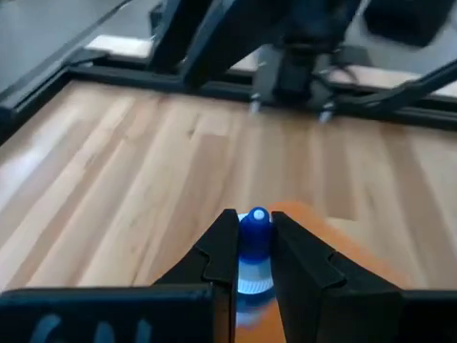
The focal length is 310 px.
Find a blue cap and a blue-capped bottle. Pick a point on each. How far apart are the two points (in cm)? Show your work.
Blue cap: at (256, 225), depth ~ 9.8 cm
Blue-capped bottle: at (254, 289), depth ~ 10.8 cm
Difference in the image plane ~ 2.4 cm
Depth difference = 10.8 - 9.8 = 1.0 cm
Straight-line distance = sqrt(difference in the image plane**2 + depth difference**2) = sqrt(2.4**2 + 1.0**2) = 2.6 cm
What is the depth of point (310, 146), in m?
0.425
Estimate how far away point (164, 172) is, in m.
0.373
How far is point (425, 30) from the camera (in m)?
0.131
